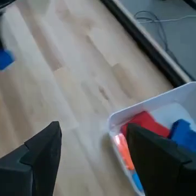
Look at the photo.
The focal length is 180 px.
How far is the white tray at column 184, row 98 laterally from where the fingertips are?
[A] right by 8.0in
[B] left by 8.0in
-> [A]
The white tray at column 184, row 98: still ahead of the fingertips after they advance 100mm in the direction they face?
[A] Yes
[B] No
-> [A]
